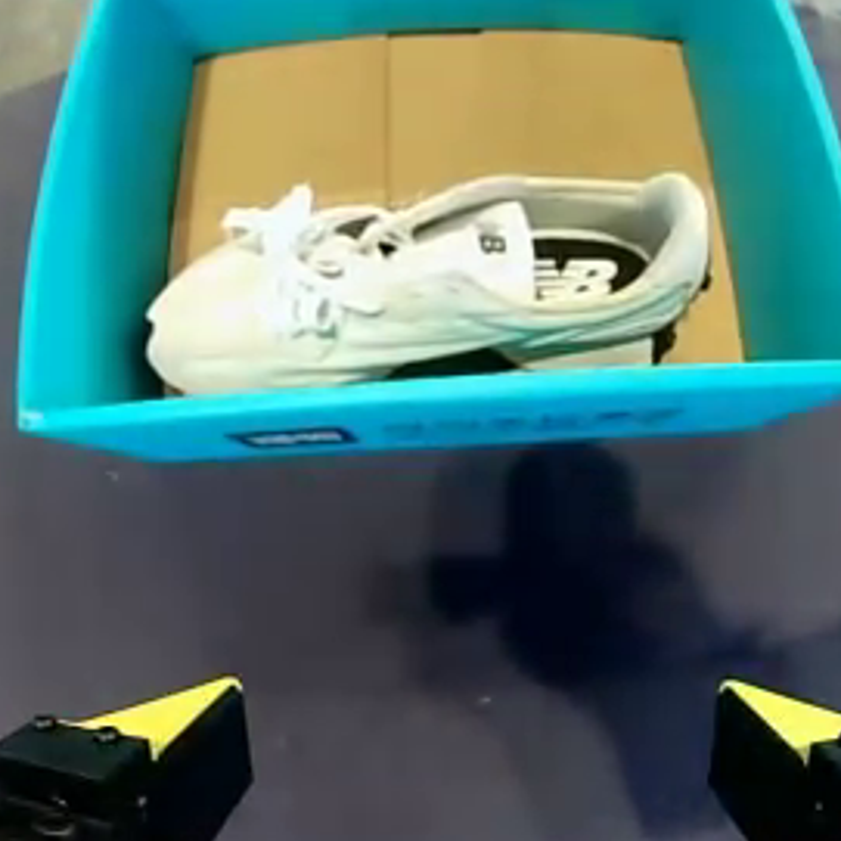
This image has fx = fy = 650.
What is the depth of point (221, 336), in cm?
29.7
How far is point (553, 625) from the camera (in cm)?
36.0
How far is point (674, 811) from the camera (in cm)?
35.1
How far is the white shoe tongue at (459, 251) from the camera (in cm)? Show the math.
True size: about 5.8 cm
Opposite edges: (398, 251), (532, 251)
Size in pixels = 532 - 398 = 134 px
Distance = focal length * true size / size in pixels = 650 * 5.8 / 134 = 28.1 cm
